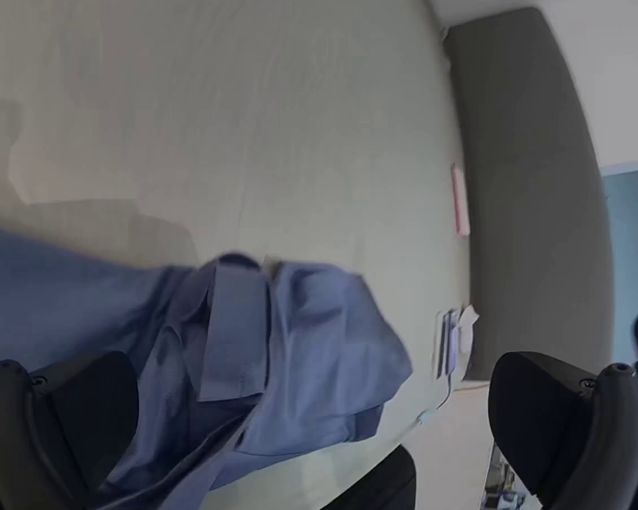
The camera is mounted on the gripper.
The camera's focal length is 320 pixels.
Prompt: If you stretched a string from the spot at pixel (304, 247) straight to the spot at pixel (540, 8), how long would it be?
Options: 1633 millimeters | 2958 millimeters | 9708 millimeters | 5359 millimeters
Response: 1633 millimeters

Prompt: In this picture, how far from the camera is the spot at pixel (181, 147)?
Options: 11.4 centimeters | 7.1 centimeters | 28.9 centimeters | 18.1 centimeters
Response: 18.1 centimeters

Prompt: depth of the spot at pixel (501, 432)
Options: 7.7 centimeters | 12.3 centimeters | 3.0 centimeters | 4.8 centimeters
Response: 7.7 centimeters

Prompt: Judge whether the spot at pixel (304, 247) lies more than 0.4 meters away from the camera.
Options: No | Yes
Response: No

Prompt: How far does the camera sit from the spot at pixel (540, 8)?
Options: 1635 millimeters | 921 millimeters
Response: 921 millimeters

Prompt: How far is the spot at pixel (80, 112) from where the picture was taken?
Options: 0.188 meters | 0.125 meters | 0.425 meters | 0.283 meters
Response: 0.125 meters

